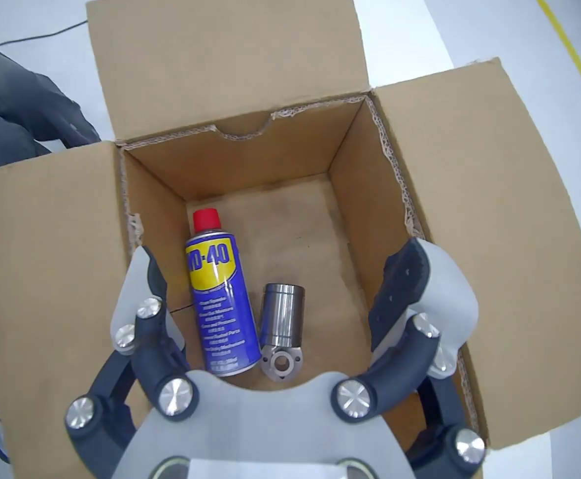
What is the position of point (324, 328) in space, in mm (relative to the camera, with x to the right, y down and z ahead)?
(45, 122, 321)

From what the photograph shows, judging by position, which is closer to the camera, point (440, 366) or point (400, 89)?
point (440, 366)

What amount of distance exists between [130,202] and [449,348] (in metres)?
0.227

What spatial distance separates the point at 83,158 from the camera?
0.574ft

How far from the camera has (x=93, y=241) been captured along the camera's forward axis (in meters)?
0.166

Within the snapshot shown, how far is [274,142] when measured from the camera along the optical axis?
9.63 inches

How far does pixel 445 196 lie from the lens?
7.40 inches

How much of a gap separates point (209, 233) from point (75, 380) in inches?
6.75

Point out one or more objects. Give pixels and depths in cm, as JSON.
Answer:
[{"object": "spray can", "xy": [222, 298], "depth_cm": 25.8}, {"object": "metal cylinder", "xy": [284, 320], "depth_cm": 27.2}, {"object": "box", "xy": [262, 146], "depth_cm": 24.8}]

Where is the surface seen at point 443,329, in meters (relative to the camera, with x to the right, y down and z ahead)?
(0.049, 0.029, 0.076)

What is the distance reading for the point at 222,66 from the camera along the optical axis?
0.615 ft

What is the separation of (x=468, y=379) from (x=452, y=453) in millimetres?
159

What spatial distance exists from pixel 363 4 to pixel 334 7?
0.361 meters

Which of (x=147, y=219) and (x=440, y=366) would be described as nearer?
(x=440, y=366)

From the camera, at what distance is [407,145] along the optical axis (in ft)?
0.641

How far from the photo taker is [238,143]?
23.2cm

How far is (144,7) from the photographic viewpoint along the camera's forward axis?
0.170 m

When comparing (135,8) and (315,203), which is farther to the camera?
(315,203)
